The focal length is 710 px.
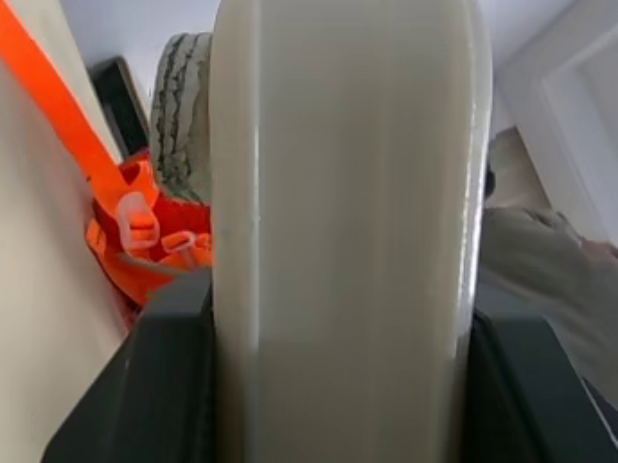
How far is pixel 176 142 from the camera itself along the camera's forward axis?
84 mm

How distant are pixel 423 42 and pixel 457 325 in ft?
0.093

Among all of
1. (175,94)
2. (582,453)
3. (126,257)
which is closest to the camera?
(582,453)

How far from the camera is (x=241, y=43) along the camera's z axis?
71 mm

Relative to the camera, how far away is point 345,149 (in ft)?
0.231

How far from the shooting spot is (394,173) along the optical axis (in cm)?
7.0

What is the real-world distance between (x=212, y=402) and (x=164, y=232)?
0.395 m

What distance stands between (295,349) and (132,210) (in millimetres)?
396

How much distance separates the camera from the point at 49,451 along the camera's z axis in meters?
0.061

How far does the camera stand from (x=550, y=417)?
63 mm

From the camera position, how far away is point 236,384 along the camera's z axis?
0.237 ft

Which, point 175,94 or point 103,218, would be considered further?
point 103,218

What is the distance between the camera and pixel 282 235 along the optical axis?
0.231 feet

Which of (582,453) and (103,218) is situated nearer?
(582,453)

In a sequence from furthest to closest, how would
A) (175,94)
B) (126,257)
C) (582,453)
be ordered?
(126,257) → (175,94) → (582,453)

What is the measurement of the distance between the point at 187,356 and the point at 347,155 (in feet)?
0.083

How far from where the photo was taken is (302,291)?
7.1 centimetres

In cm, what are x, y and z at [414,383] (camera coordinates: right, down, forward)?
(1.0, 1.5, 7.2)

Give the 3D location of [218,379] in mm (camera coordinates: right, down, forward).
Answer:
(-9, 15, 73)

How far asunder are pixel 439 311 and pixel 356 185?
0.015 meters

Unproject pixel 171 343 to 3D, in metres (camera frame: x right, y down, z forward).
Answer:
(-0.014, 0.011, 0.071)
